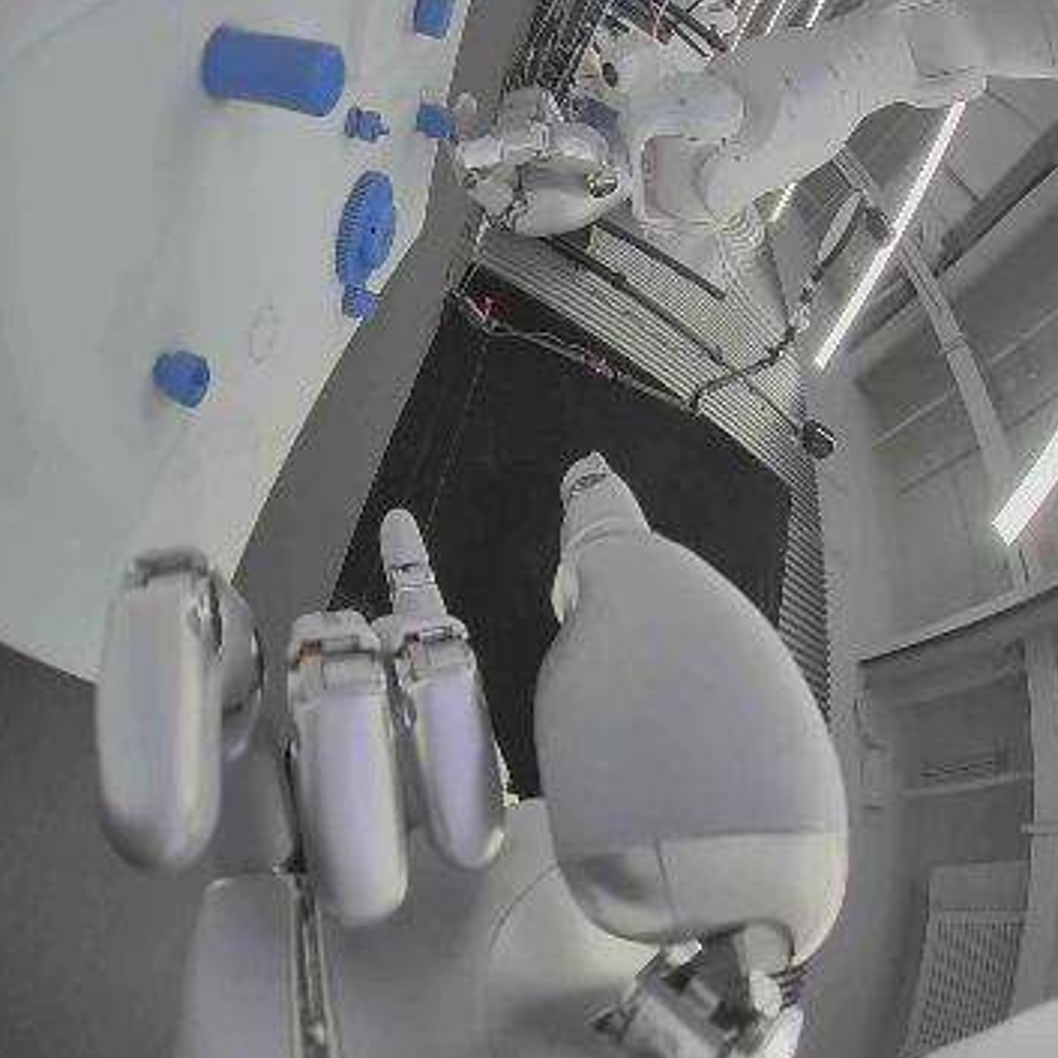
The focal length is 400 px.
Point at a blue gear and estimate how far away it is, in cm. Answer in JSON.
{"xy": [370, 223], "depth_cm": 19.9}
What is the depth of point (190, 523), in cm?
14.7
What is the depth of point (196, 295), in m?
0.10
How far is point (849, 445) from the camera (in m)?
2.07
